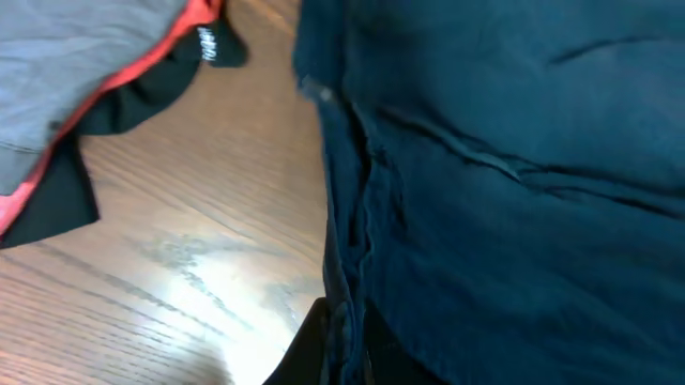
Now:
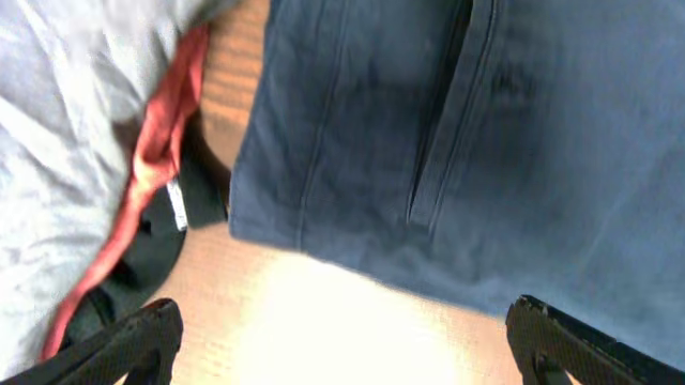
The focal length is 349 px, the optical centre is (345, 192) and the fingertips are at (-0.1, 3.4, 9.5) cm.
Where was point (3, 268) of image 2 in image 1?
[68, 37]
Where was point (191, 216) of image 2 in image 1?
[218, 53]
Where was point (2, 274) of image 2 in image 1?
[65, 40]
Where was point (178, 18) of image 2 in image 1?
out of view
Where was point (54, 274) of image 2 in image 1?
[112, 51]
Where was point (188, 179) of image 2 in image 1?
[221, 30]
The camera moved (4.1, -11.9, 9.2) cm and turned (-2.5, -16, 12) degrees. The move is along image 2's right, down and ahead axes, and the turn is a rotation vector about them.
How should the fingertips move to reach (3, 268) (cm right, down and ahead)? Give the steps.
In image 1: (68, 37)
Lens distortion: small
Without the rotation = (68, 37) rotated by (2.5, 16, -12) degrees = (176, 89)
Disparity in y = 89 − 268 = -179 px
Pixels from centre = 89 − 192 = -103 px
Depth = (focal length × move down − pixels from centre × move ahead) ÷ disparity = (349 × (-11.9) − (-103) × 9.2) ÷ (-179) = (-4153.1 − (-947.6)) ÷ (-179) = -3205.5 ÷ (-179) = 17.9 cm
Right of the camera ≈ -17.7 cm
Down from the camera ≈ 4.0 cm
From the fingertips = (right, down, depth) − fingertips = (-17.7, 4.0, 17.9) − (-0.1, 3.4, 9.5) = (-17.6, 0.6, 8.4) cm
Between the fingers? no
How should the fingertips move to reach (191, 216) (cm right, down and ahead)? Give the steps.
In image 1: (218, 53)
Lens distortion: small
Without the rotation = (218, 53) rotated by (2.5, 16, -12) degrees = (293, 64)
Disparity in y = 64 − 216 = -152 px
Pixels from centre = 64 − 192 = -128 px
Depth = (focal length × move down − pixels from centre × move ahead) ÷ disparity = (349 × (-11.9) − (-128) × 9.2) ÷ (-152) = (-4153.1 − (-1177.6)) ÷ (-152) = -2975.5 ÷ (-152) = 19.6 cm
Right of the camera = (x − centre x) × depth ÷ focal length = (191 − 345) × 19.6 ÷ 349 = -8.6 cm
Down from the camera = (y − centre y) × depth ÷ focal length = (216 − 192) × 19.6 ÷ 349 = 1.3 cm
From the fingertips = (right, down, depth) − fingertips = (-8.6, 1.3, 19.6) − (-0.1, 3.4, 9.5) = (-8.5, -2.1, 10.1) cm
Between the fingers? no
